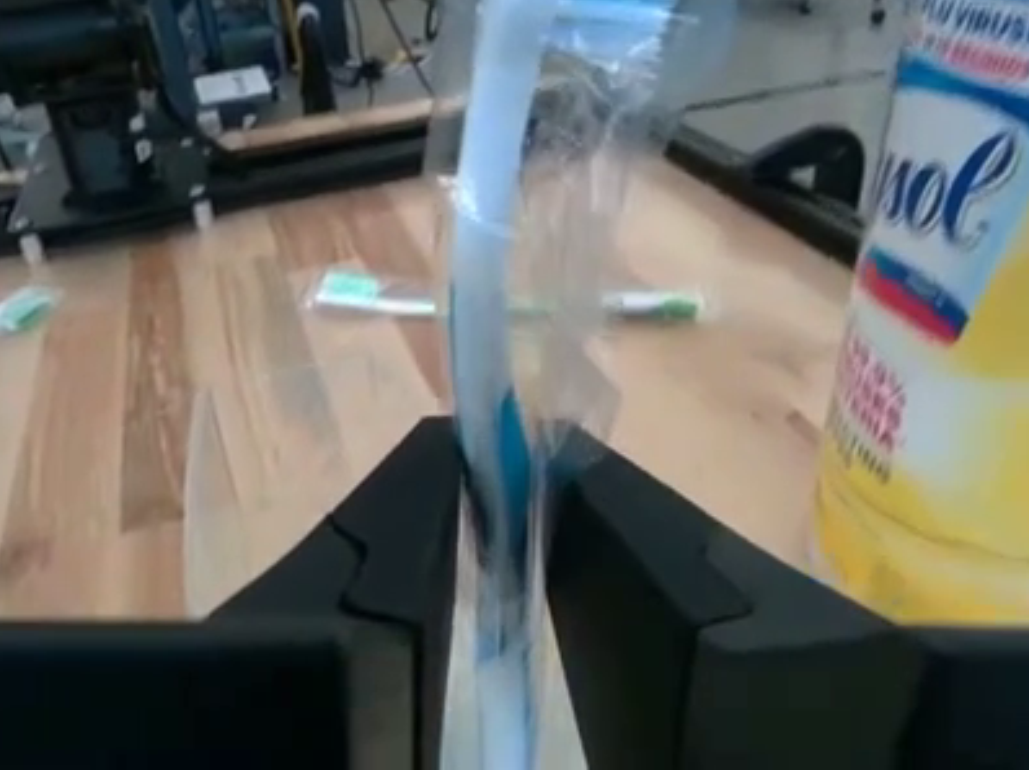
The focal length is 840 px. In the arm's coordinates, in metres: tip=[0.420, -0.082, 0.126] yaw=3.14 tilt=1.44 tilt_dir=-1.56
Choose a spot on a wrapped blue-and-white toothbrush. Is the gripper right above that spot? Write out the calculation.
Wrapped blue-and-white toothbrush: at (500, 228)
Where the gripper would land: (498, 451)
Error right in the image: about 0.002 m
Error up in the image: about -0.010 m (as if seen from straight overhead; perspective puts the point's pixel above the landing spot)
Image right, in the arm's axes = (cos(yaw), sin(yaw)) = (cos(3.14), sin(3.14)) = (-1.000, 0.002)
Image up, in the arm's axes = (-sin(yaw), cos(yaw)) = (-0.002, -1.000)
Move = error right * image right + error up * image up = 0.002 * (-1.000, 0.002) + (-0.010) * (-0.002, -1.000) = (-0.002, 0.010) m
Target = tip + move = (0.420, -0.082) + (-0.002, 0.010) = (0.418, -0.072) m
Length of the move = sqrt((-0.002)^2 + 0.010^2) = 0.010 m
Lined up (within 0.02 m)? 0.010 < 0.02, so yes
